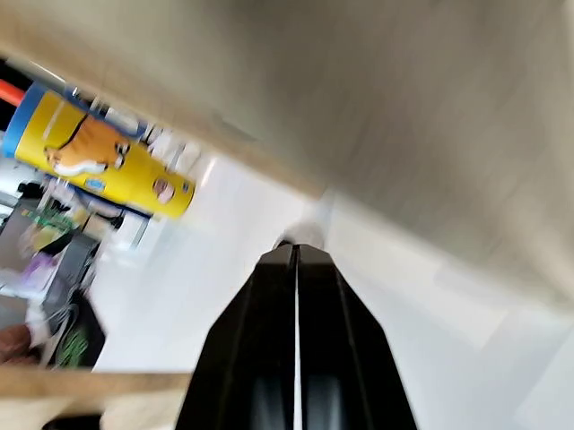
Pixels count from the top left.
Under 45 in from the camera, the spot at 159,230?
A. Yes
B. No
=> A
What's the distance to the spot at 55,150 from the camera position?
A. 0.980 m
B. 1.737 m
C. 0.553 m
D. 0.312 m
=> D
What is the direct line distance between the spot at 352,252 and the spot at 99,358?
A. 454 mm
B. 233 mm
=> A
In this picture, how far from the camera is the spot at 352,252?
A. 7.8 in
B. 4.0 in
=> A
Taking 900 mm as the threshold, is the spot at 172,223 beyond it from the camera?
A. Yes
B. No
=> B
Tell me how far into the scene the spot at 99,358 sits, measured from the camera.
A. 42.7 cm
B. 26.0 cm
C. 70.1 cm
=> A
